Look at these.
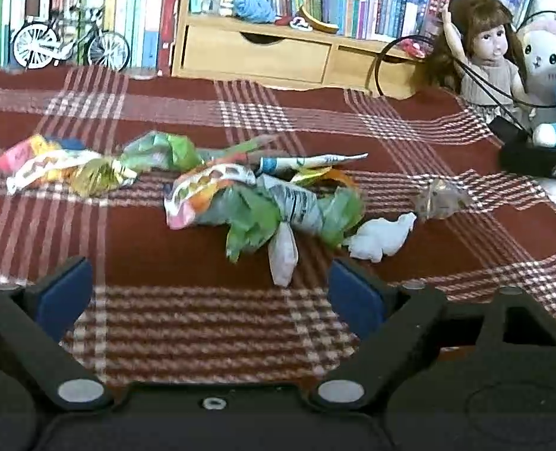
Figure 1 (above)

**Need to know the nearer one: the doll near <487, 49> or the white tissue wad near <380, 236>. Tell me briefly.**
The white tissue wad is nearer the lens.

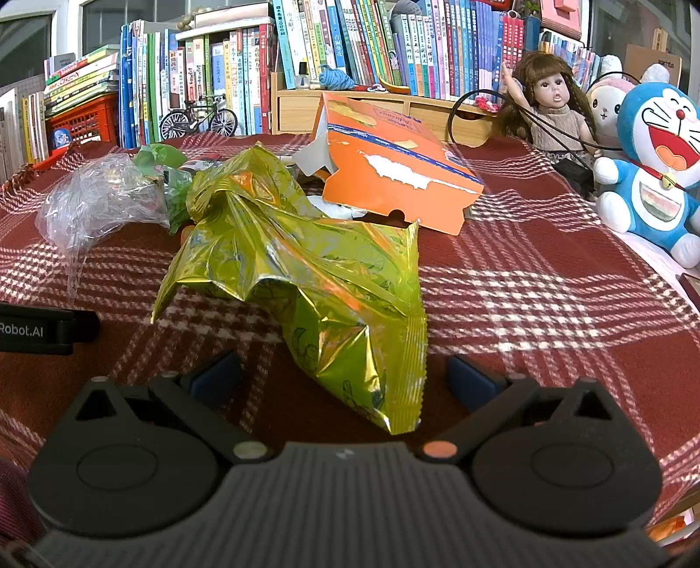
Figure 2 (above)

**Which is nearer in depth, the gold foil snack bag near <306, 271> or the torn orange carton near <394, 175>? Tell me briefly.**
The gold foil snack bag is the nearer one.

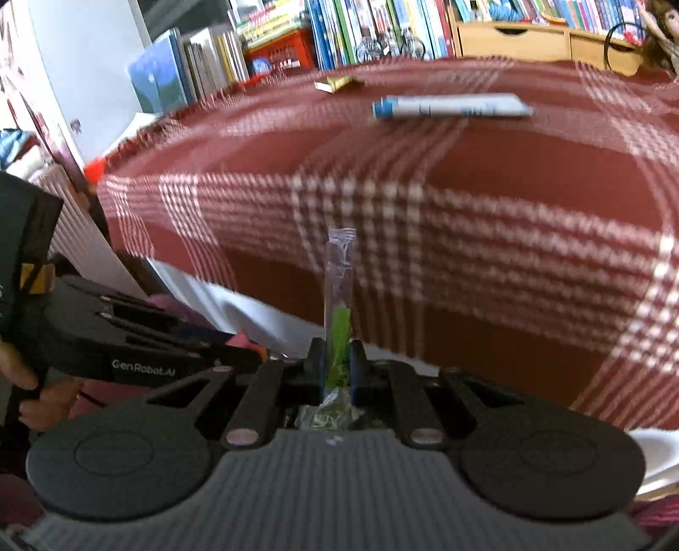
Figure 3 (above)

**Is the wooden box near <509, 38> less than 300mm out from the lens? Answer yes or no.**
no

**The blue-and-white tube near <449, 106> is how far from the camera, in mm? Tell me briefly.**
The depth is 201mm.

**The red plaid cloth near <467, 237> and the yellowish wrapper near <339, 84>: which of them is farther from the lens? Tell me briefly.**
That's the yellowish wrapper.

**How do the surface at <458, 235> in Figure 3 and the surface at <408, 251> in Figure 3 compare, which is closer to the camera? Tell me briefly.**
The surface at <458, 235> in Figure 3 is nearer.

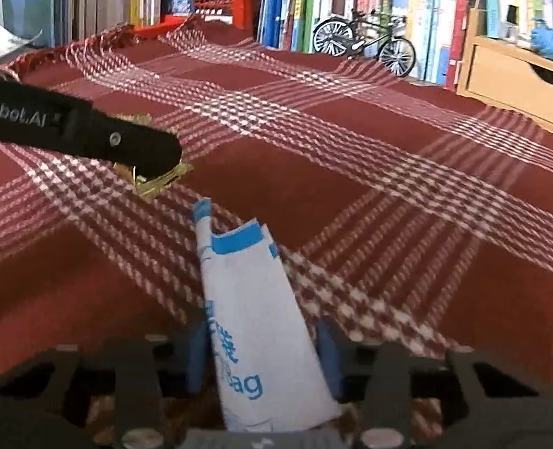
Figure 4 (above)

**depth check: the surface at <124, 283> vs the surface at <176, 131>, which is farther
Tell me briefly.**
That's the surface at <176, 131>.

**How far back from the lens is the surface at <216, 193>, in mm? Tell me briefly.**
I'd say 263mm.

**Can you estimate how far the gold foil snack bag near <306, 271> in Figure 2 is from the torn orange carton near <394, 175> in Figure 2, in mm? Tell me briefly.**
Approximately 148mm.

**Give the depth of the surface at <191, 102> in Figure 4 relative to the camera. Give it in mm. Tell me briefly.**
Roughly 398mm from the viewpoint.

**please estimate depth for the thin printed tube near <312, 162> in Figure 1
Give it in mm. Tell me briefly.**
401mm.

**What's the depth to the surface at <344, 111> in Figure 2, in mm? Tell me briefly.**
Around 232mm.

